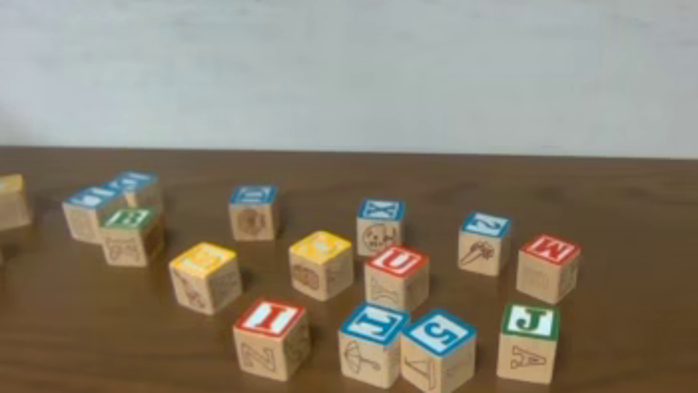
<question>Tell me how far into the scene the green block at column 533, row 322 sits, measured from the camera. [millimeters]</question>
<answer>346 mm</answer>
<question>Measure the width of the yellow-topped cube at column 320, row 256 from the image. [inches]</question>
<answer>1.5 in</answer>
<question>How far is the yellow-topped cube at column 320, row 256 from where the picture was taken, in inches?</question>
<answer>15.7 in</answer>
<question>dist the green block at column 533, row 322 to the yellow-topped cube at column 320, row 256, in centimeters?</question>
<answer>13.9 cm</answer>
